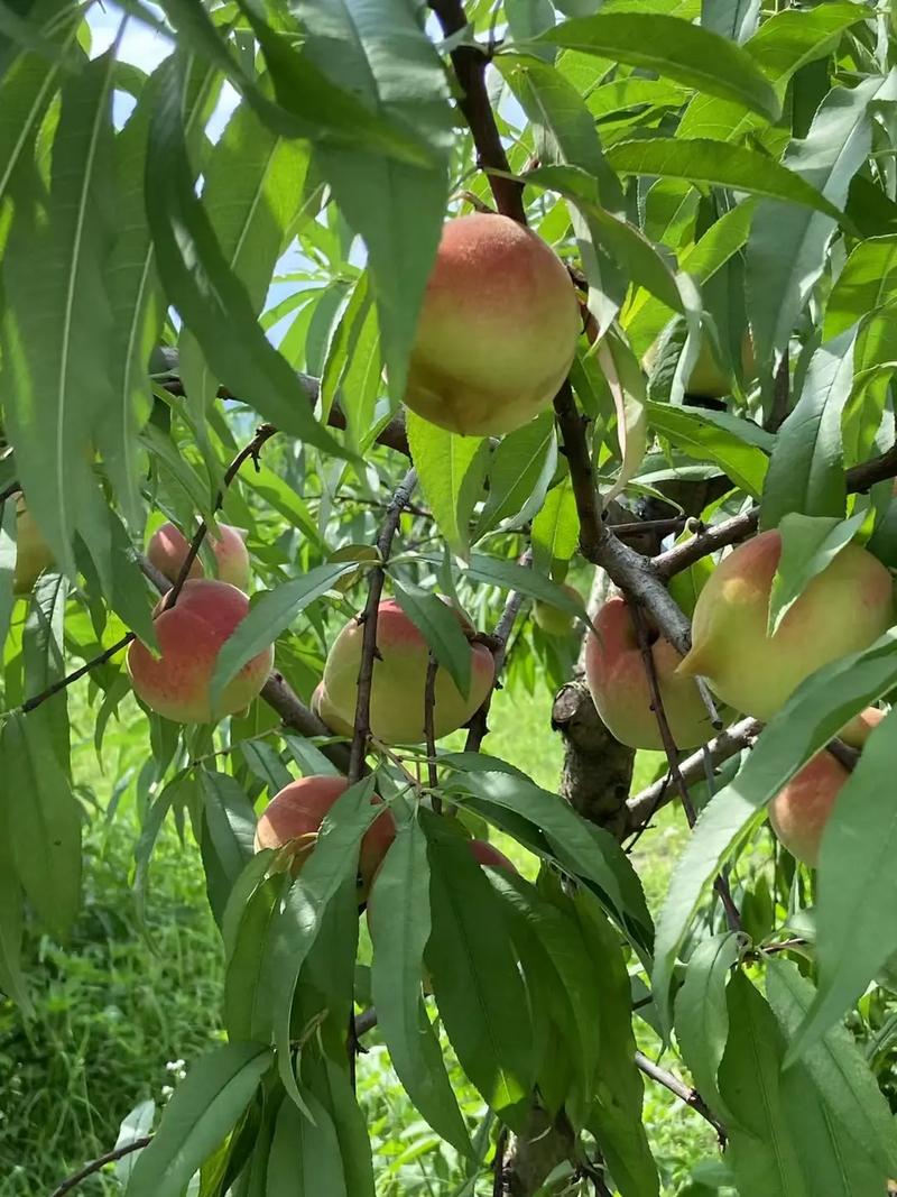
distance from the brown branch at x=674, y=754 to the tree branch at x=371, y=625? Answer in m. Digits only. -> 0.135
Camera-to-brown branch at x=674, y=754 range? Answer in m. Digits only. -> 0.843
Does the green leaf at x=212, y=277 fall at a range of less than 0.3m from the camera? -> No
